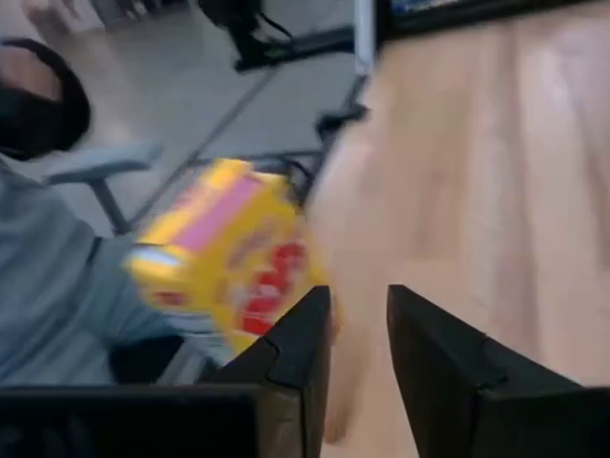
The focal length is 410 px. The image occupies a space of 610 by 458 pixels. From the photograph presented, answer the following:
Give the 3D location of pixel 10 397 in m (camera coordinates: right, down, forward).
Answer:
(-0.025, 0.014, 0.035)

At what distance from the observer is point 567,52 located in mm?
438

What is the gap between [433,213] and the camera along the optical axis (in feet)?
1.04

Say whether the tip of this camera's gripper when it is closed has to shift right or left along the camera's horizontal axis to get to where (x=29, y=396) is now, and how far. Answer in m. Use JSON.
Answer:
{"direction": "left", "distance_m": 0.037}

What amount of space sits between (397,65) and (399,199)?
0.976 ft

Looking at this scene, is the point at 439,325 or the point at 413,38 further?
the point at 413,38

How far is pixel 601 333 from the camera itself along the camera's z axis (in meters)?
0.21

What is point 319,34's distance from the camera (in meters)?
0.72

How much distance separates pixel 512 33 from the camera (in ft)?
1.71

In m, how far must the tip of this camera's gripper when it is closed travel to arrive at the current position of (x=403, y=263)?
0.19

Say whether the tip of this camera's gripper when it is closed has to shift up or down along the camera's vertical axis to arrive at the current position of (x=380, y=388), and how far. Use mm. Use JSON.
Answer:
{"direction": "down", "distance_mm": 68}

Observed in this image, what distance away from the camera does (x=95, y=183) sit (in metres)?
0.86

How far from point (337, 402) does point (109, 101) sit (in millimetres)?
4367

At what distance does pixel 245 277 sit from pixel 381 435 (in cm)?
10.7

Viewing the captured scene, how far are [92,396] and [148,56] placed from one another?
17.218 ft

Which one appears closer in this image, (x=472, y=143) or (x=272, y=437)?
(x=272, y=437)

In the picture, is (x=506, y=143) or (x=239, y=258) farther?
(x=506, y=143)

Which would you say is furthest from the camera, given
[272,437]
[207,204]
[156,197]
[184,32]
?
[184,32]

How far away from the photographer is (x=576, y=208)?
0.897 ft

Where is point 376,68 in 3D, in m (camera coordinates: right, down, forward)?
(0.101, -0.225, 0.575)

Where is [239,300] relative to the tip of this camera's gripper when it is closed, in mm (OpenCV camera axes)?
(-43, 13, 78)

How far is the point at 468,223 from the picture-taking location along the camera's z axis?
0.973 ft

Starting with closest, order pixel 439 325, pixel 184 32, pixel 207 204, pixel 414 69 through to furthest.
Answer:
pixel 439 325, pixel 207 204, pixel 414 69, pixel 184 32

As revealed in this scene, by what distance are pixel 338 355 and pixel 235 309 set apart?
0.299 feet

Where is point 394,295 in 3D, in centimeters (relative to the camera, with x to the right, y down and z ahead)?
(2.2, 1.6, 9.9)

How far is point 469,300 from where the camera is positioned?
24.8 cm

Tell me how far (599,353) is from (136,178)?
2.64m
